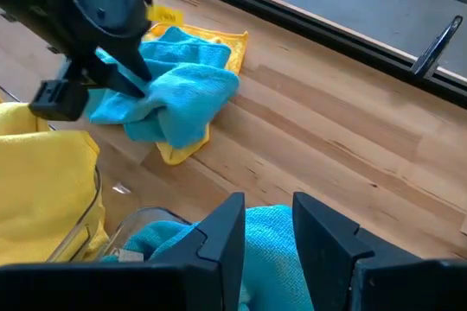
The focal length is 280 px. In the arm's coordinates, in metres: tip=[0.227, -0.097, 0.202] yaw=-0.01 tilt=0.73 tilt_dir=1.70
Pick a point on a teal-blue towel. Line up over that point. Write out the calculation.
Teal-blue towel: pixel (185, 96)
Spot straight below the gripper: (280, 241)
Gap right in the picture ≈ -0.096 m
Gap up in the picture ≈ 0.148 m
Picture right, in the arm's axes = (cos(yaw), sin(yaw)) = (cos(-0.01), sin(-0.01)) = (1.000, -0.010)
Picture up, in the arm's axes = (-sin(yaw), cos(yaw)) = (0.010, 1.000)
Move = gap right × picture right + gap up × picture up = -0.096 × (1.000, -0.010) + 0.148 × (0.010, 1.000) = (-0.095, 0.149) m
Goal = tip + move = (0.227, -0.097) + (-0.095, 0.149) = (0.132, 0.052) m
Length of the move = √((-0.095)² + 0.149²) = 0.177 m
Lined up already (within 0.02 m)? 0.177 ≥ 0.02, so no
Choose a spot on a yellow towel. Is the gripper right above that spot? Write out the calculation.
Yellow towel: pixel (237, 50)
Spot straight below the gripper: (280, 241)
Gap right in the picture ≈ -0.051 m
Gap up in the picture ≈ 0.257 m
Picture right, in the arm's axes = (cos(yaw), sin(yaw)) = (cos(-0.01), sin(-0.01)) = (1.000, -0.010)
Picture up, in the arm's axes = (-sin(yaw), cos(yaw)) = (0.010, 1.000)
Move = gap right × picture right + gap up × picture up = -0.051 × (1.000, -0.010) + 0.257 × (0.010, 1.000) = (-0.048, 0.258) m
Goal = tip + move = (0.227, -0.097) + (-0.048, 0.258) = (0.179, 0.161) m
Length of the move = √((-0.048)² + 0.258²) = 0.262 m
Lined up (within 0.02 m)? 0.262 ≥ 0.02, so no
